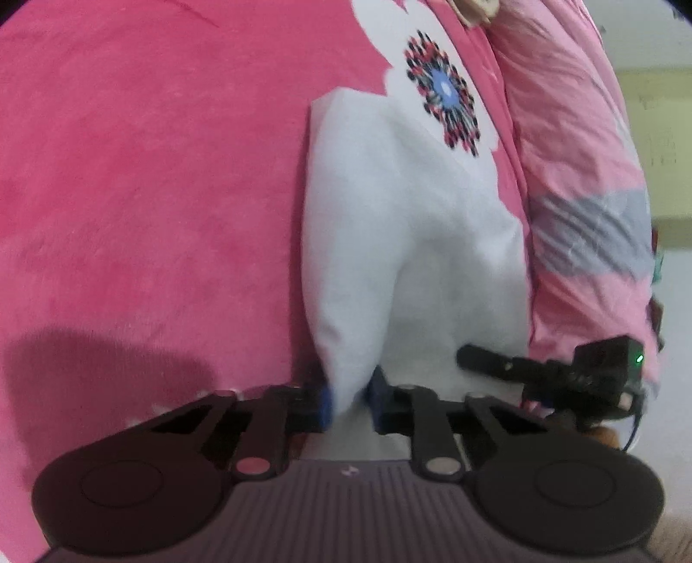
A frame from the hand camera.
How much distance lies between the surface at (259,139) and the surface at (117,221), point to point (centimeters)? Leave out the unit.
7.4
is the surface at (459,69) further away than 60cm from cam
No
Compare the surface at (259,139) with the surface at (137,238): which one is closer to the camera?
surface at (137,238)
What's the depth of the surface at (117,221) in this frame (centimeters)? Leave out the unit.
9.2
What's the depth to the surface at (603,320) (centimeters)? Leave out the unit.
31.4
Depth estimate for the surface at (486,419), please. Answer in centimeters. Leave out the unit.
7.7
